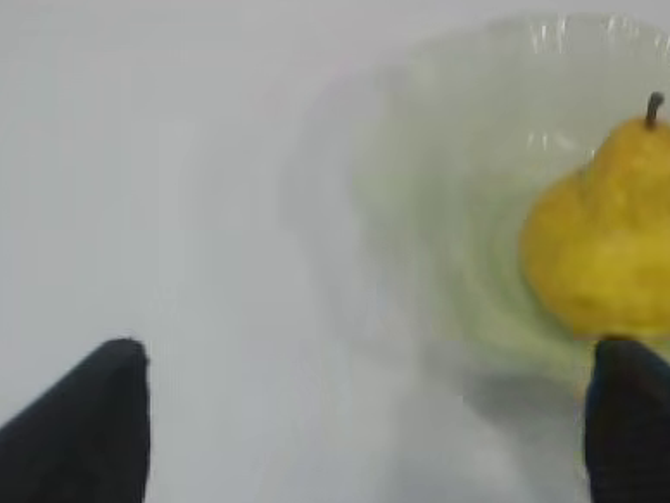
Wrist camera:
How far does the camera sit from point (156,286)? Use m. 0.331
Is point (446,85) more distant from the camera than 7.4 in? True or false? true
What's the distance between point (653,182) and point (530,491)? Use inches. 4.4
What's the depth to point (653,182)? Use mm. 284
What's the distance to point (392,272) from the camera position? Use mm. 346
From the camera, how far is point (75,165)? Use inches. 14.4
